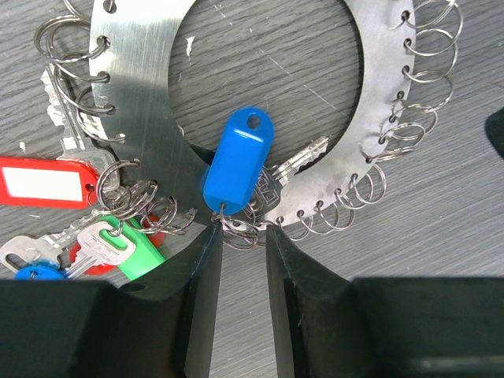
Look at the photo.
[request] Looking at the blue tag at [238, 157], how wide is it? Use cm.
[reply] 2 centimeters
[request] How far would I have to move to get from the blue tag at [238, 157] to the blue-capped key at [35, 272] in a straight line? Use cm.
[reply] 11 centimeters
[request] Seen from the camera, which is farther off, the red tag at [43, 181] or the green-capped key at [137, 253]?
[reply] the green-capped key
[request] how far apart the red tag at [43, 181] and the silver key at [295, 161]
Use cm.
[reply] 11 centimeters
[request] Range to the blue-capped key at [35, 272]? Use cm.
[reply] 15 centimeters
[request] How much length does the blue tag at [238, 157] have? Use cm.
[reply] 5 centimeters
